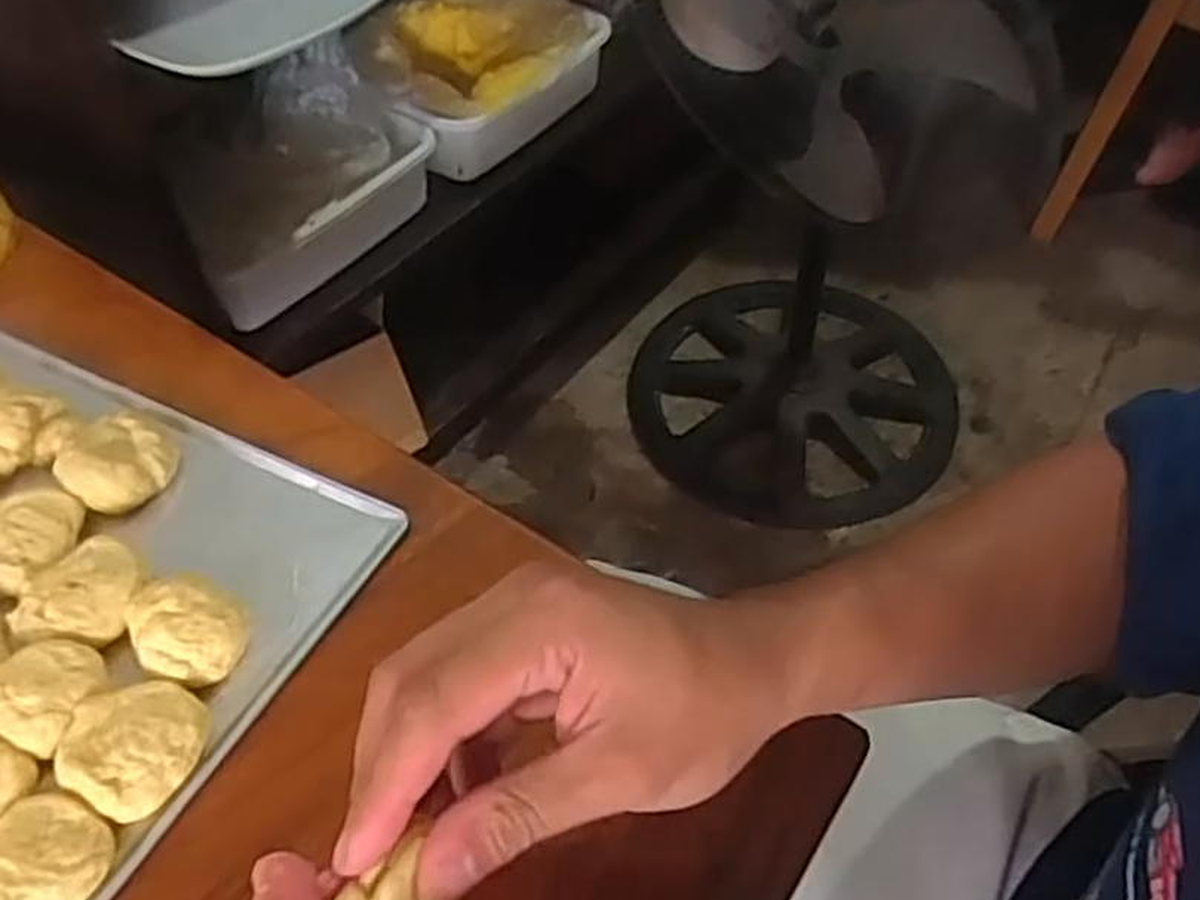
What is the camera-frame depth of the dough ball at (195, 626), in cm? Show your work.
Edge pixels: (126, 632), (250, 632)
Real span parallel to the image plane ≈ 5.1 cm
Span in pixels = 250 − 126 = 124 px
Focal length ≈ 990 px
Depth = focal length × real span / span in pixels = 990 × 5.1 / 124 = 40.7 cm
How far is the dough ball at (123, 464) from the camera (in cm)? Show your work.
Edge pixels: (51, 464), (178, 464)
Real span parallel to the image plane ≈ 6.0 cm
Span in pixels = 178 − 51 = 127 px
Depth = focal length × real span / span in pixels = 990 × 6.0 / 127 = 46.8 cm
